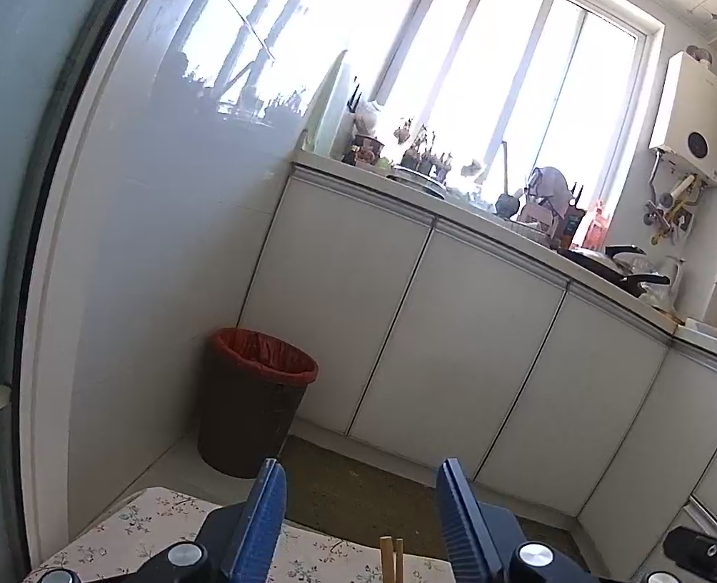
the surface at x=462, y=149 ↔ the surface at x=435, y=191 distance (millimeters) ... 331
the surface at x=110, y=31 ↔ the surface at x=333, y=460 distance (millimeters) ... 1171
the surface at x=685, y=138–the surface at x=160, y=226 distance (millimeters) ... 1860
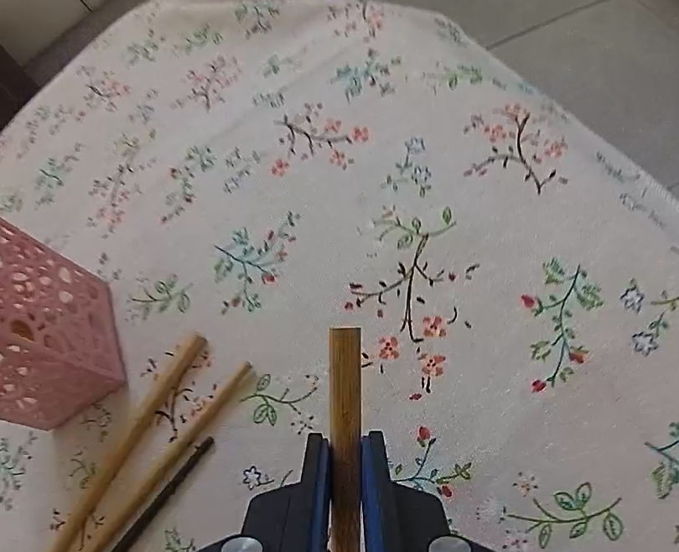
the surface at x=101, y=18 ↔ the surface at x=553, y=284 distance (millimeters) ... 1158
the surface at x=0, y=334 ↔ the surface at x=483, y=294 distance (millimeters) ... 198
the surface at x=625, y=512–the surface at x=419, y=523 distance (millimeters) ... 113
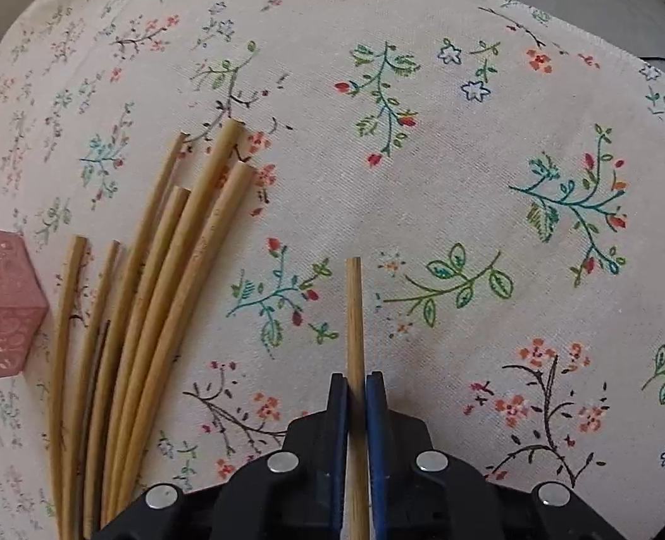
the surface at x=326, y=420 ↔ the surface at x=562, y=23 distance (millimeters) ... 197
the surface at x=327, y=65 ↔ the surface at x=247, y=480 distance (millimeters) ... 144
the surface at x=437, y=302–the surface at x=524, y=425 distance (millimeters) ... 51
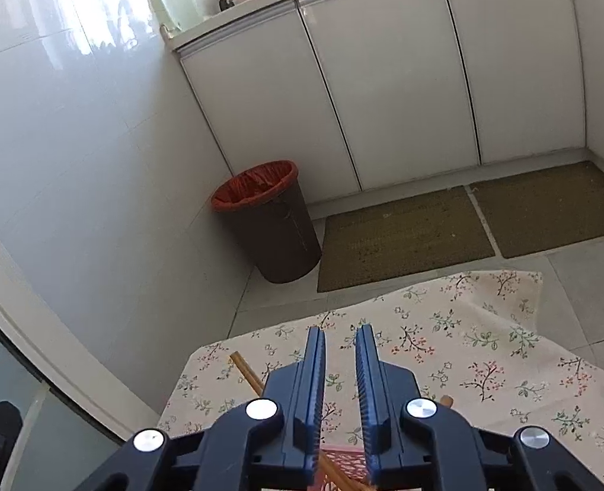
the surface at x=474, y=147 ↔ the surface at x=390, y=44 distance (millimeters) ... 415
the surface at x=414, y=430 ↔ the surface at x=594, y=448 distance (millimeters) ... 349
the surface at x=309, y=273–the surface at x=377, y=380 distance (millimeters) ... 993
